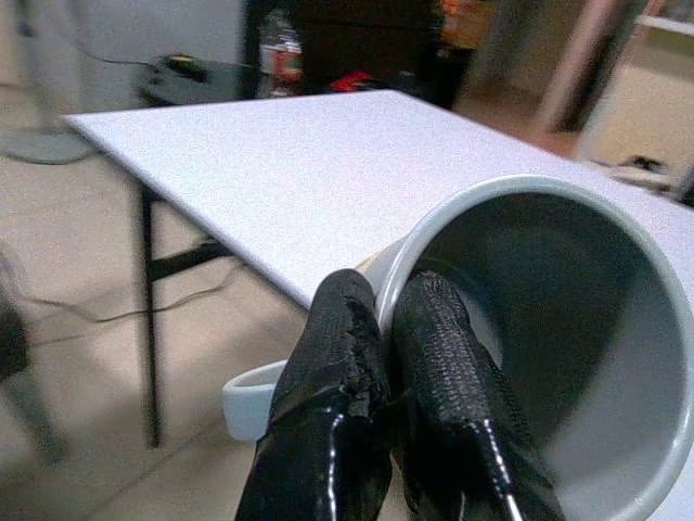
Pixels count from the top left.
1. Is the surface at [583, 358] less than 28 cm out from the lens?
yes
2. Is the grey mug at [542, 358] less than 17 cm out from the lens?
yes
3. Is the surface at [183, 454] less than 200 cm out from the lens?
yes
4. Is the surface at [335, 347] less than 5 cm out from the lens?
no
5. Is the surface at [419, 286] less than 10 cm out from the lens?
yes
6. Is the surface at [203, 453] less than 100 cm out from the lens?
yes
7. Measure the straight-line distance from the surface at [68, 484] to the grey mug at [542, 358]. Roughly is fine.
96 cm
